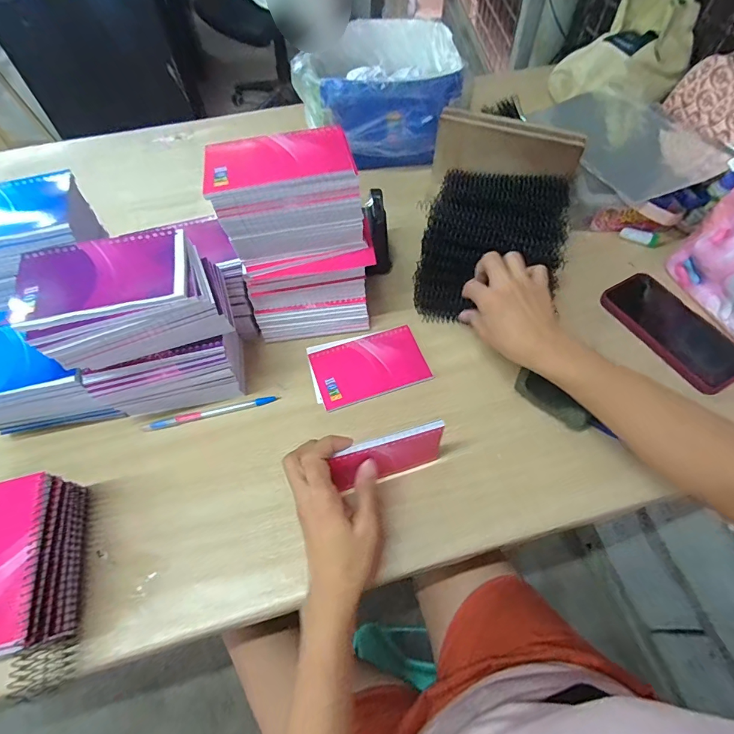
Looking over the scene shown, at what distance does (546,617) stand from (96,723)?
120.1 centimetres

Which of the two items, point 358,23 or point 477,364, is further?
point 358,23

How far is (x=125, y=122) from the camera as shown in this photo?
2.10 metres

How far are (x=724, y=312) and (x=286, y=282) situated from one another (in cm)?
54.3

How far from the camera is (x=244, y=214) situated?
0.38 m

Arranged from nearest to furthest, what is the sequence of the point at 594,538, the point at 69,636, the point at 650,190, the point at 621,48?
the point at 69,636
the point at 621,48
the point at 650,190
the point at 594,538

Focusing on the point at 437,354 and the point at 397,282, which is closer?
the point at 437,354

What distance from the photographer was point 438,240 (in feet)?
1.74

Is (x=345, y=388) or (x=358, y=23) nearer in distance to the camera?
(x=345, y=388)

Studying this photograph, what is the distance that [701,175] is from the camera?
609mm

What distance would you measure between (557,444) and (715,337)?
272mm

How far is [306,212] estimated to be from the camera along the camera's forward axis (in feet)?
1.29

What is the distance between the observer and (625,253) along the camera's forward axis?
615mm

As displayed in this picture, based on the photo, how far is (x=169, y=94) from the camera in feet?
6.71

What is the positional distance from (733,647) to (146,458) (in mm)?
1114

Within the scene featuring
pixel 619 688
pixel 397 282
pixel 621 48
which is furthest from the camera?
pixel 621 48

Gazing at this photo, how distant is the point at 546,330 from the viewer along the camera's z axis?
41.8cm

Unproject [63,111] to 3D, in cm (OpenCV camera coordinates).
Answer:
(-145.5, -122.5, 200.4)

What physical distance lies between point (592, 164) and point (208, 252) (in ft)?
2.81

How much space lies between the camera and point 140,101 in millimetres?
2041

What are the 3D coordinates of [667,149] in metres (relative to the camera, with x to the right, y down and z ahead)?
(0.484, -0.351, 0.673)

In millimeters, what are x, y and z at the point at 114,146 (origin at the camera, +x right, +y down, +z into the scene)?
(-458, -401, 759)

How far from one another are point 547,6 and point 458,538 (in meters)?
1.05
